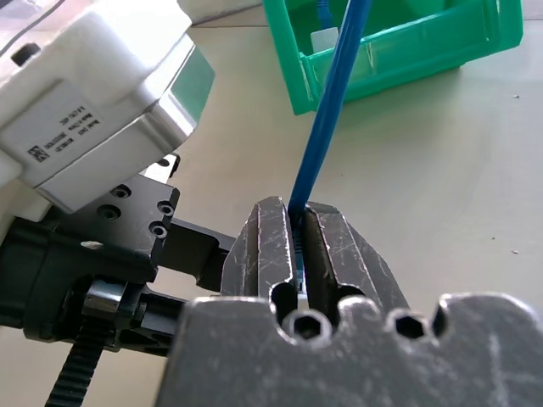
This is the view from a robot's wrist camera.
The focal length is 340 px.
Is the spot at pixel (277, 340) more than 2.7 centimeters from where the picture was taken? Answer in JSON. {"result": true}
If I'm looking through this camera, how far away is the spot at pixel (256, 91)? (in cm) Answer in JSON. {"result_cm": 24.4}
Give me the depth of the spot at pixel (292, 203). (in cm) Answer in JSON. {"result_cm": 9.2}
